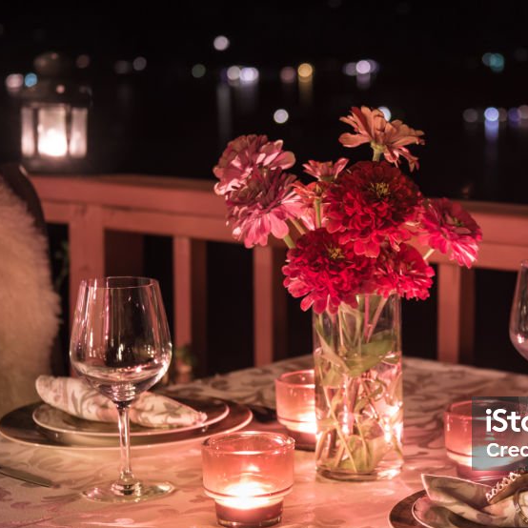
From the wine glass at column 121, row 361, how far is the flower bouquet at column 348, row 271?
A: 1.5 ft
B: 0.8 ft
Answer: B
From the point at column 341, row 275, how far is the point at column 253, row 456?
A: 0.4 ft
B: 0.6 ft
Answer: B
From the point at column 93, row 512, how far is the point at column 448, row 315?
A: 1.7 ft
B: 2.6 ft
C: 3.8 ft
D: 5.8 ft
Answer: C
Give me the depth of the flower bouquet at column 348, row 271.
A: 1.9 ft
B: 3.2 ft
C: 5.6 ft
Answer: C
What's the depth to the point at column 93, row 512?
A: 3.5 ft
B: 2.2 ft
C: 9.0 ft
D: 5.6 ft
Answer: D
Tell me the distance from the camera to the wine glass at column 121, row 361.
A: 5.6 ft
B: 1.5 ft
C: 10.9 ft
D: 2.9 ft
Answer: A
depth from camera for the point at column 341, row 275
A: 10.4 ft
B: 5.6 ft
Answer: B
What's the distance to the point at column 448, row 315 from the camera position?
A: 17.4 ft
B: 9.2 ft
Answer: B
